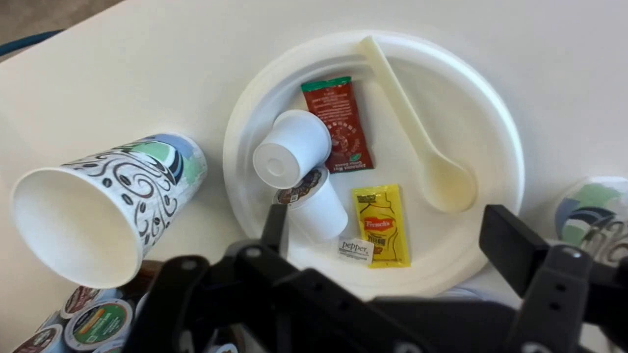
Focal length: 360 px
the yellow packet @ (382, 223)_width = 4cm.
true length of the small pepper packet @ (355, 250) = 3cm.
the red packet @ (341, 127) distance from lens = 27cm.
